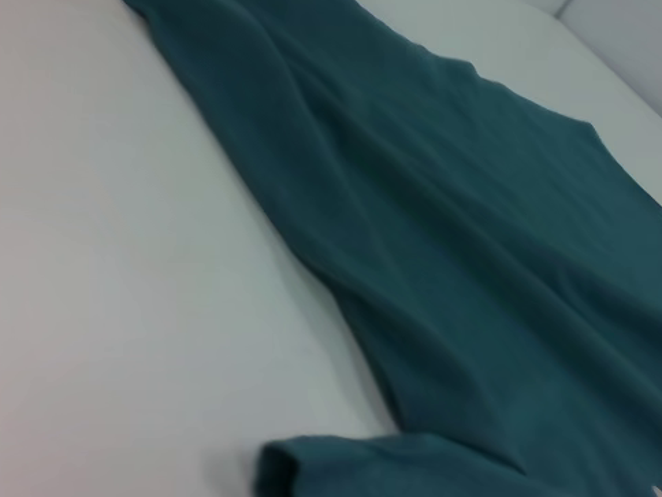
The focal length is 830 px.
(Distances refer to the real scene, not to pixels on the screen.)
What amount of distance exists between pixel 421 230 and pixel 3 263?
222 millimetres

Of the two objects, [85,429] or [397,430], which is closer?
[85,429]

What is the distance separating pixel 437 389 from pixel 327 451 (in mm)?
57

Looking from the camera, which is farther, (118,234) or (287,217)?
(287,217)

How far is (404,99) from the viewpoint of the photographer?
571mm

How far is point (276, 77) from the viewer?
42.0 centimetres

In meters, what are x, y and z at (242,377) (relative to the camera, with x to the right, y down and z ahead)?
(-0.028, 0.041, 0.265)

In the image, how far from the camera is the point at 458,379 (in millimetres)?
289

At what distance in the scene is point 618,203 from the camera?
662 millimetres

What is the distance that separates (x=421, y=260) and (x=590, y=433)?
0.347 feet

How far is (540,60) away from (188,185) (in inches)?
28.35

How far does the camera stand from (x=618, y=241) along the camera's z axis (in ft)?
1.928

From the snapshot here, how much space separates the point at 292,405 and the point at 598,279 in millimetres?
256

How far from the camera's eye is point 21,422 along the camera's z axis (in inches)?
8.24

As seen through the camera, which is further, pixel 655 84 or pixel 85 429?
pixel 655 84

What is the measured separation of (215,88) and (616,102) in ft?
2.433

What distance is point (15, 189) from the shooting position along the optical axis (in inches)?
10.88

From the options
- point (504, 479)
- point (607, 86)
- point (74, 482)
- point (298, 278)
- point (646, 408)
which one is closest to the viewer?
point (74, 482)

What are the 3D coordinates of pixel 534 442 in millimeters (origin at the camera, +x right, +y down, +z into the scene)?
(77, 73, 317)

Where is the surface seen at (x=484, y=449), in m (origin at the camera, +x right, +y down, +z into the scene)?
(0.051, 0.067, 0.280)

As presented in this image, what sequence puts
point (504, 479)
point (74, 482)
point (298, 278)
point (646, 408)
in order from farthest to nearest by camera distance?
point (646, 408) > point (298, 278) > point (504, 479) > point (74, 482)

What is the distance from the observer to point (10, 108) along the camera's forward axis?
310 millimetres

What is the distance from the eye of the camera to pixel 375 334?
303 millimetres
